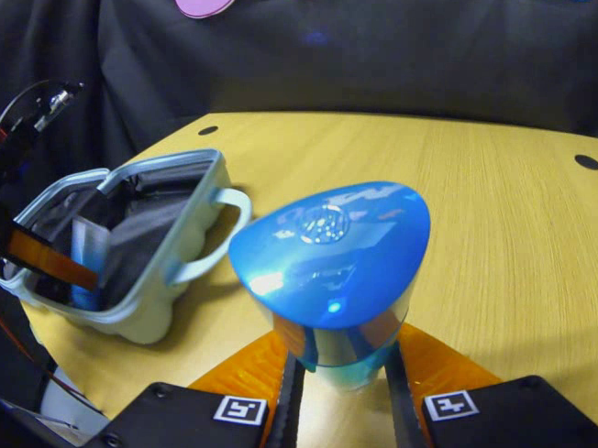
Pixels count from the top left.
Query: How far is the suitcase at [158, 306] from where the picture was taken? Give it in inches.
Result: 10.0
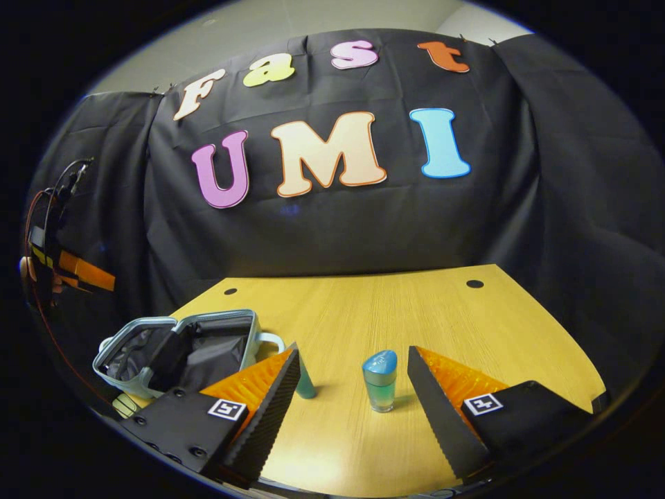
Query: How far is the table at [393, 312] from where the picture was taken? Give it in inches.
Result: 21.6
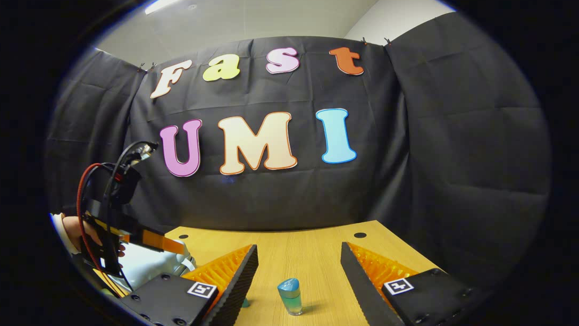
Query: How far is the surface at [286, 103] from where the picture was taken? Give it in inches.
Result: 34.1
